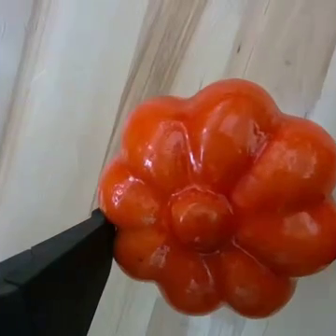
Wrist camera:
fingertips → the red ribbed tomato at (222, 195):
0.03 m
